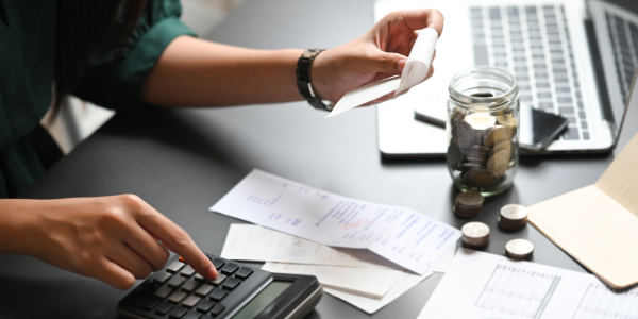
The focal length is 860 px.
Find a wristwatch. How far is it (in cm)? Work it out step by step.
Position in the image: (306, 79)
Edges: (303, 52), (316, 107)
Apparent span = √((316 − 303)² + (107 − 52)²) = 57 px
Physical span ≈ 5.2 cm
Distance = focal length × physical span ÷ apparent span = 860 × 5.2 ÷ 57 = 78.5 cm
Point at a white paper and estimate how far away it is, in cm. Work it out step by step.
Position in the image: (338, 220)
Edges: (225, 195), (453, 244)
Apparent span = √((453 − 225)² + (244 − 195)²) = 233 px
Physical span ≈ 19.2 cm
Distance = focal length × physical span ÷ apparent span = 860 × 19.2 ÷ 233 = 70.9 cm
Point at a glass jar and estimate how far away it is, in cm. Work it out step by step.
Position in the image: (483, 130)
Edges: (483, 67), (483, 195)
Apparent span = 195 − 67 = 128 px
Physical span ≈ 10.3 cm
Distance = focal length × physical span ÷ apparent span = 860 × 10.3 ÷ 128 = 69.2 cm
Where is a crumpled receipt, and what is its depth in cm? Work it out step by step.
Position in the image: (395, 83)
Edges: (326, 117), (437, 38)
Apparent span = √((437 − 326)² + (117 − 38)²) = 136 px
Physical span ≈ 10.4 cm
Distance = focal length × physical span ÷ apparent span = 860 × 10.4 ÷ 136 = 65.8 cm
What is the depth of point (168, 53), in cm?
88.4
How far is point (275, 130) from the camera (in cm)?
84.3
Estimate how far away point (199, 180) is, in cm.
77.9
